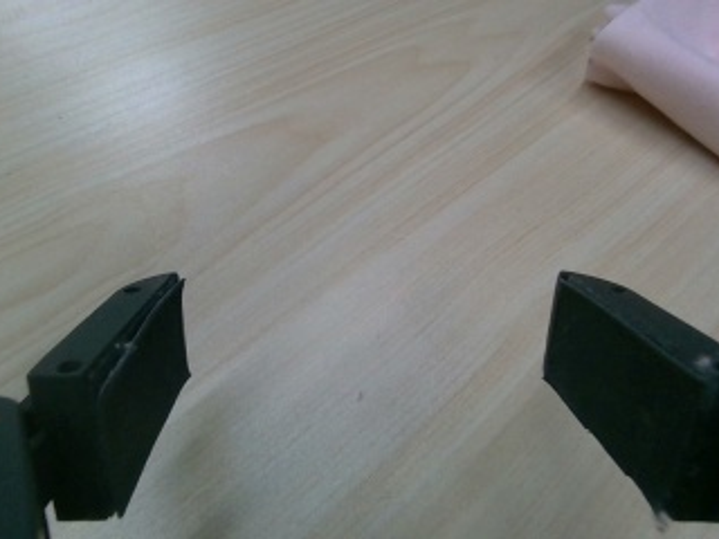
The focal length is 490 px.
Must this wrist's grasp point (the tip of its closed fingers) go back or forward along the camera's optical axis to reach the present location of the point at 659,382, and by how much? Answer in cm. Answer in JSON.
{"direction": "back", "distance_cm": 4.0}

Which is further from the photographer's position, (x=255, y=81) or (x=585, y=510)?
(x=255, y=81)

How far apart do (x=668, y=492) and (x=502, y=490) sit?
51 mm

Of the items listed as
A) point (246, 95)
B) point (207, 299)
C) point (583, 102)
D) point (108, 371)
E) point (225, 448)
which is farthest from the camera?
point (583, 102)

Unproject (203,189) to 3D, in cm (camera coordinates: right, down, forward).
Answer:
(-5.2, -2.6, 15.7)

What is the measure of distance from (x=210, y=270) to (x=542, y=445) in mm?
101

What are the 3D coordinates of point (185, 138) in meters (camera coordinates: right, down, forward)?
(-0.062, -0.047, 0.168)

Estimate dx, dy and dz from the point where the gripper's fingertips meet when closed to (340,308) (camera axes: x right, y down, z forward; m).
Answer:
(-0.006, 0.005, 0.027)

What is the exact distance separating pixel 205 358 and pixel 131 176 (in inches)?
2.81

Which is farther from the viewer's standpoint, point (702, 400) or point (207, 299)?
point (207, 299)

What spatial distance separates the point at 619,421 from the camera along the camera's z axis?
0.082m

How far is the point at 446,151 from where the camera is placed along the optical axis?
0.182m

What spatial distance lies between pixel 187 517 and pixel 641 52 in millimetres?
220

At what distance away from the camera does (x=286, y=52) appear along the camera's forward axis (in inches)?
8.01

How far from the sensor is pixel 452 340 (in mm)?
140

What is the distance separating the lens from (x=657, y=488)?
0.247 ft

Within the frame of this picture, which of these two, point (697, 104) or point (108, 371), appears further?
point (697, 104)

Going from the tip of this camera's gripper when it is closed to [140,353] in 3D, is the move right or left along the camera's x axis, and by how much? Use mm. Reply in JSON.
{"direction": "left", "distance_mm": 34}

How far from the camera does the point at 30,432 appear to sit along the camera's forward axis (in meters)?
0.061

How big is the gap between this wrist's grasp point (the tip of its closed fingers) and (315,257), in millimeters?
39

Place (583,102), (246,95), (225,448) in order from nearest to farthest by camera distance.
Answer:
(225,448) → (246,95) → (583,102)

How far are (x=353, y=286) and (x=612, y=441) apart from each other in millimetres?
78

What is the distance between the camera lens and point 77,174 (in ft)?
0.502

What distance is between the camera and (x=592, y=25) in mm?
244

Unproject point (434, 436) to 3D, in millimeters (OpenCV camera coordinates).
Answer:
(18, 42, 124)

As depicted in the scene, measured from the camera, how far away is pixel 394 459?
0.119 metres

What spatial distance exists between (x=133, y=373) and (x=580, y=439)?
11.1 cm
